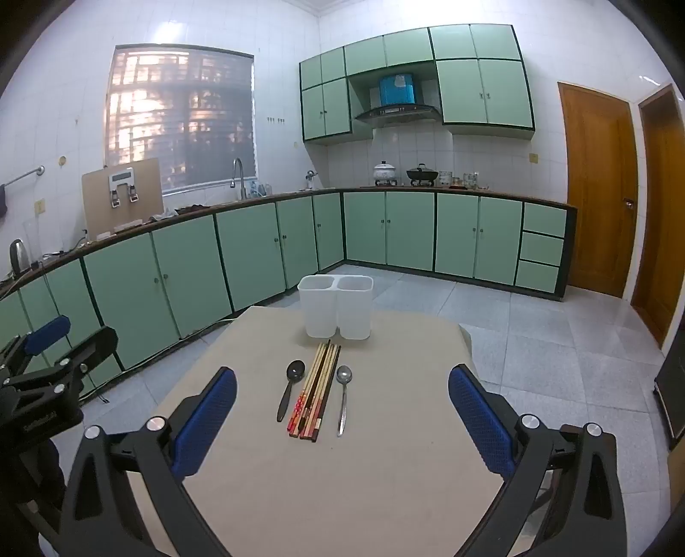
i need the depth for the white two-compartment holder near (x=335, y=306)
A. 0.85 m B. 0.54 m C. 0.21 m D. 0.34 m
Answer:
B.
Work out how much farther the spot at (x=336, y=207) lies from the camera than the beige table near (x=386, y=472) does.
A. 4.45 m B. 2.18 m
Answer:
B.
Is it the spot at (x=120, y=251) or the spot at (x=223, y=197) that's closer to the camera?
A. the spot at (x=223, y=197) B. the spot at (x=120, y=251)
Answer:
B.
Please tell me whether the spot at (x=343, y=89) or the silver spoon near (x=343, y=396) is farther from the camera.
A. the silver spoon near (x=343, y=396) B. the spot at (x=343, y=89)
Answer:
B.
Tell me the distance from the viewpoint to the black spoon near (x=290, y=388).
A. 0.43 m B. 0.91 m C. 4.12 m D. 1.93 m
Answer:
A.
